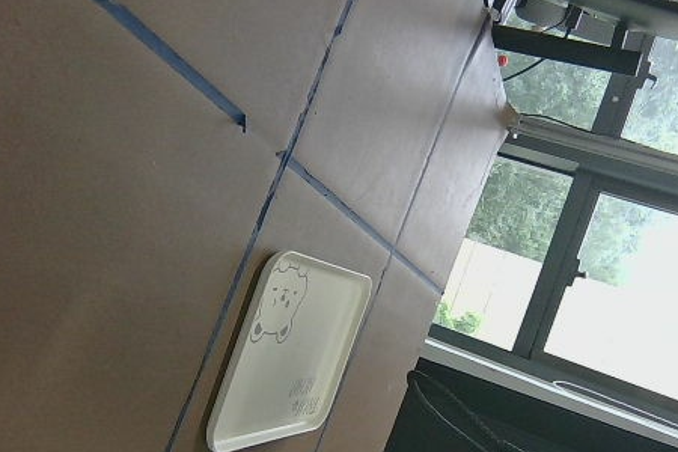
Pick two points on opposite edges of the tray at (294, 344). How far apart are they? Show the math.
True span ≈ 22.4 cm
Edges: (258, 443), (323, 262)
Span in the image = √((323 − 258)² + (443 − 262)²) = 192 px
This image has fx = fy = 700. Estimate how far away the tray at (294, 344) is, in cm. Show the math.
Depth = focal length × true span ÷ span in the image = 700 × 22.4 ÷ 192 = 81.7 cm
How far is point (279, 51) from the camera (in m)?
0.603
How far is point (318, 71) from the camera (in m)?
0.675
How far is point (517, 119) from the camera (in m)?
1.448
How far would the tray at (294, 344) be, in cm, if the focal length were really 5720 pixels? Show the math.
Depth = focal length × true span ÷ span in the image = 5720 × 22.4 ÷ 192 = 667.3 cm
